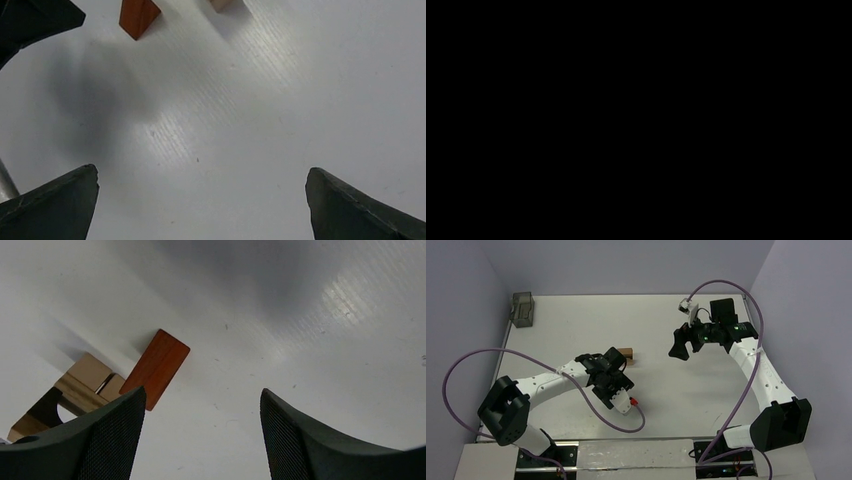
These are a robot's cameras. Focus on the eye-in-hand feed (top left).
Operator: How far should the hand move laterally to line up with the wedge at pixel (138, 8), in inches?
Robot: 2.8 in left
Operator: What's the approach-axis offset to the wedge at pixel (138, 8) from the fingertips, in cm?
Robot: 24.1 cm
